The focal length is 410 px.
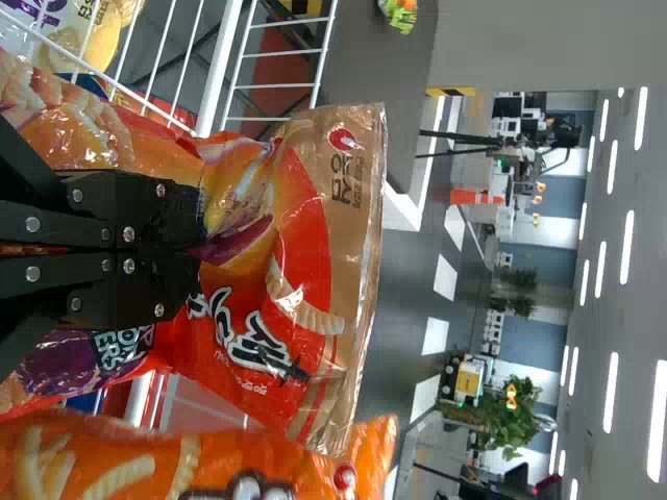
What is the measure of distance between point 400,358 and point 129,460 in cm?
478.2

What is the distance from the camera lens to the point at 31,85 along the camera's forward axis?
179 millimetres

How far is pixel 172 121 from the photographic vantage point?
0.990 ft

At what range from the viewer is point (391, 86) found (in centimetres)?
123.9

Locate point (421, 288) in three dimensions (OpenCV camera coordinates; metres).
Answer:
(1.032, 0.502, 5.096)

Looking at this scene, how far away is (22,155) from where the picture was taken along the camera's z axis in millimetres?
99

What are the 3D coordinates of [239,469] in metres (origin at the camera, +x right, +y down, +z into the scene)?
(-0.051, 0.115, 0.210)

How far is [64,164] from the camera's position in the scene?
0.581ft

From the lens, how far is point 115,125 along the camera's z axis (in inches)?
7.75

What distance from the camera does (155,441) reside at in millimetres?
218

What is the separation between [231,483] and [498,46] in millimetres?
1938

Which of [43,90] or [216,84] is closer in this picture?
[43,90]

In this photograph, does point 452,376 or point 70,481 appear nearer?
point 70,481

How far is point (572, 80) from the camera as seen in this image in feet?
5.971

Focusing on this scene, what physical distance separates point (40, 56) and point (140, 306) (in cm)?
33.2

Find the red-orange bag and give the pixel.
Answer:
[313,208]

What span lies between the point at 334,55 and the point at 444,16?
966 mm

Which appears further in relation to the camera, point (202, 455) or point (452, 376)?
point (452, 376)
